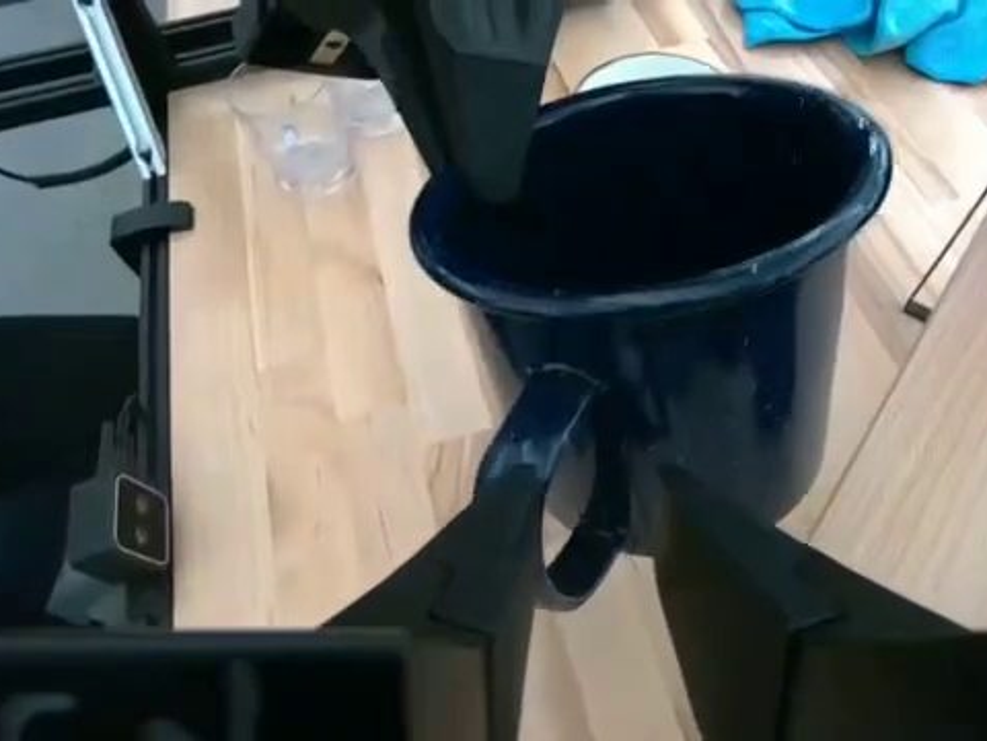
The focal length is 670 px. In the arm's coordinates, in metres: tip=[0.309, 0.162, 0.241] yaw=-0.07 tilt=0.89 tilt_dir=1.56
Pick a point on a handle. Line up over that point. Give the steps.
Handle: at (560, 418)
Going straight down, the gripper lands at: (600, 672)
Offset right in the image ≈ -0.008 m
Offset up in the image ≈ 0.013 m
Image right, in the arm's axes = (cos(yaw), sin(yaw)) = (cos(-0.07), sin(-0.07)) = (0.998, -0.070)
Image up, in the arm's axes = (-sin(yaw), cos(yaw)) = (0.070, 0.998)
Move = offset right * image right + offset up * image up = -0.008 * (0.998, -0.070) + 0.013 * (0.070, 0.998) = (-0.007, 0.014) m
Target = tip + move = (0.309, 0.162) + (-0.007, 0.014) = (0.302, 0.176) m
Distance to move = sqrt((-0.007)^2 + 0.014^2) = 0.016 m
Lined up already (within 0.02 m)? 0.016 < 0.02, so yes
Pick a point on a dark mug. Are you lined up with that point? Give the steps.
Dark mug: at (675, 239)
Going straight down, the gripper lands at: (600, 672)
Offset right in the image ≈ 0.024 m
Offset up in the image ≈ 0.095 m
Image right, in the arm's axes = (cos(yaw), sin(yaw)) = (cos(-0.07), sin(-0.07)) = (0.998, -0.070)
Image up, in the arm's axes = (-sin(yaw), cos(yaw)) = (0.070, 0.998)
Move = offset right * image right + offset up * image up = 0.024 * (0.998, -0.070) + 0.095 * (0.070, 0.998) = (0.031, 0.093) m
Target = tip + move = (0.309, 0.162) + (0.031, 0.093) = (0.340, 0.255) m
Distance to move = sqrt(0.031^2 + 0.093^2) = 0.098 m
Lined up (within 0.02 m)? 0.098 >= 0.02, so no
